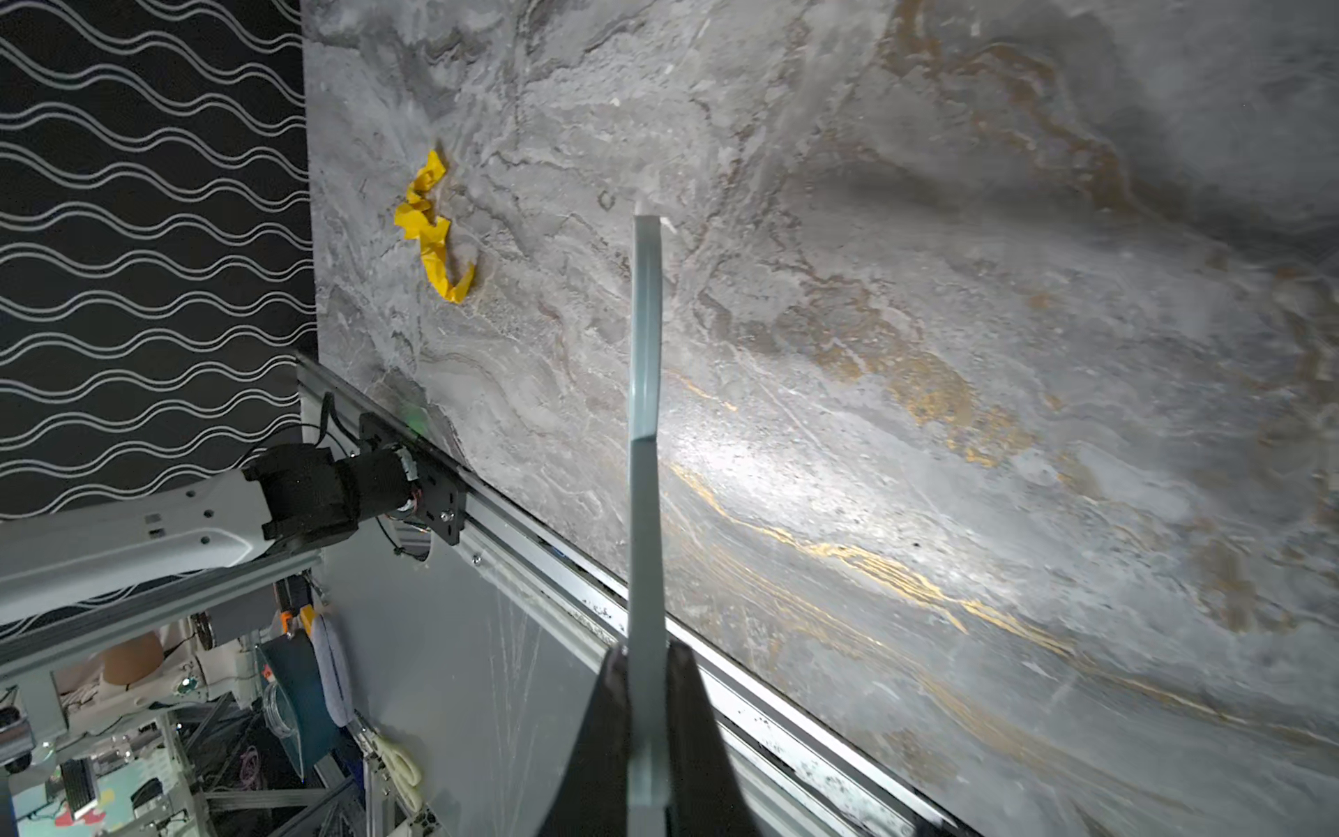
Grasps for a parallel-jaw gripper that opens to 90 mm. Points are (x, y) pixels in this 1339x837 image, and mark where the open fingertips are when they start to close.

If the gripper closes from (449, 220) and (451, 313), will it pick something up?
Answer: Yes

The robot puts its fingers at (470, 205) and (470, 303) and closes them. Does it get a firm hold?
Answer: No

